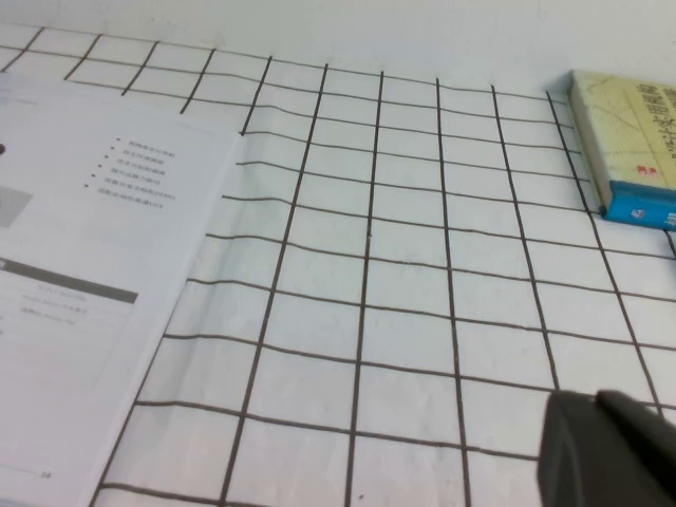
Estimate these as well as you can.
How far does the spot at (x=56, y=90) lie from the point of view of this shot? Approx. 16.3 inches
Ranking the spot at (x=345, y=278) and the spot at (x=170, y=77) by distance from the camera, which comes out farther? The spot at (x=170, y=77)
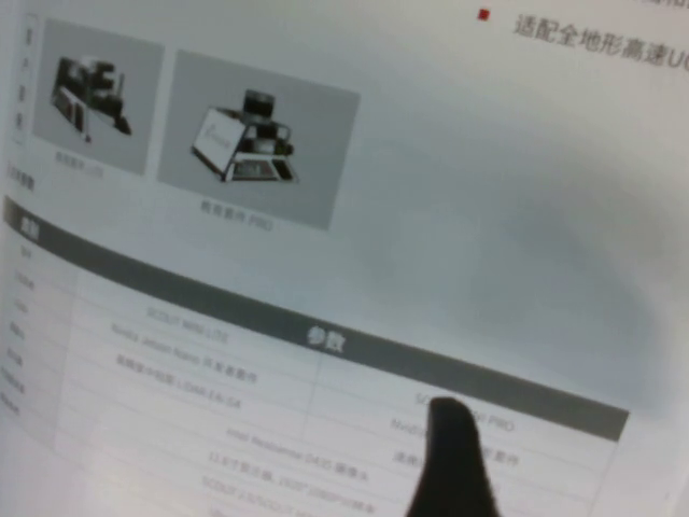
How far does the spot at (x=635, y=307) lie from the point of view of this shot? Approx. 5.3 inches
